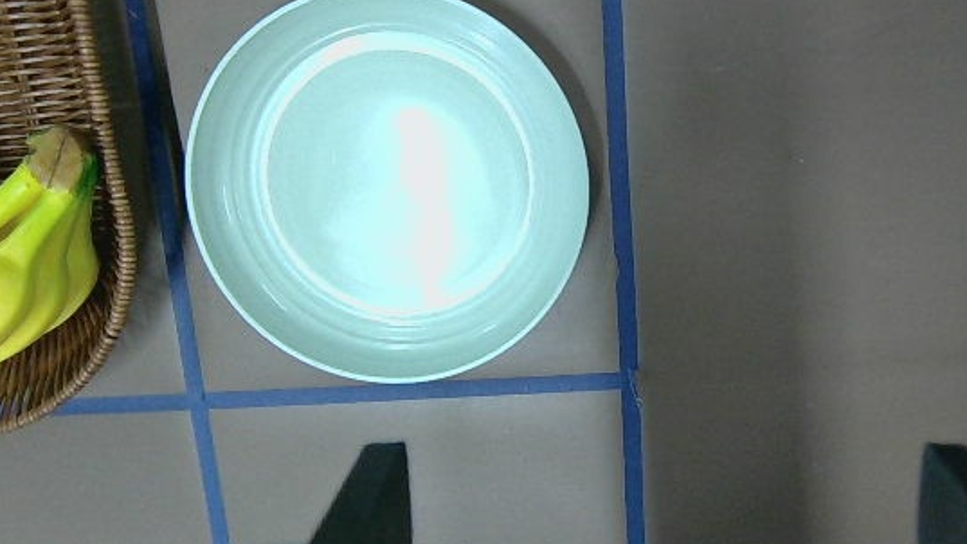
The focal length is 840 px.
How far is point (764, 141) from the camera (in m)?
0.425
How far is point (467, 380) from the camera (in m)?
0.455
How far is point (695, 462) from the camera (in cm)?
46.4
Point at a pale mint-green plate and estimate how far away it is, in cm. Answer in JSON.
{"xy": [386, 173], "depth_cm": 42.4}
